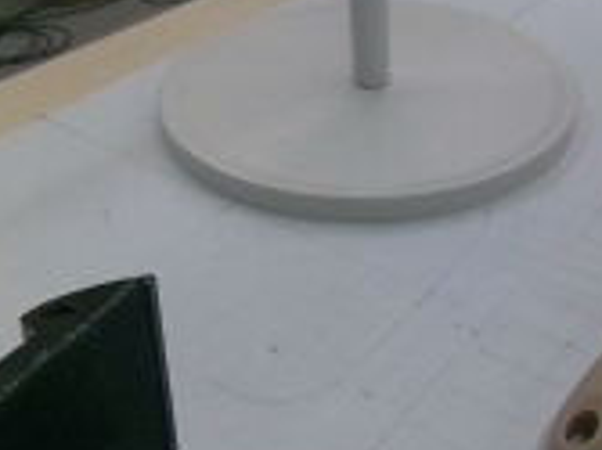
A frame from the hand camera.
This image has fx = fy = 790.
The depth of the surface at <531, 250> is 30.8 cm.
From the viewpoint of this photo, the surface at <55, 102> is 43.7 cm away.
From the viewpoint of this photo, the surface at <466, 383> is 25.6 cm away.
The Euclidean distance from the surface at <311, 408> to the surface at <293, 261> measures 7.6 cm.
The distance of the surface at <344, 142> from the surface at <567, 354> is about 14.8 cm.
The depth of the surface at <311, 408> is 25.6 cm.
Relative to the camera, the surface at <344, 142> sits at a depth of 36.1 cm.
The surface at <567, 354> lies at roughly 26.1 cm from the camera.
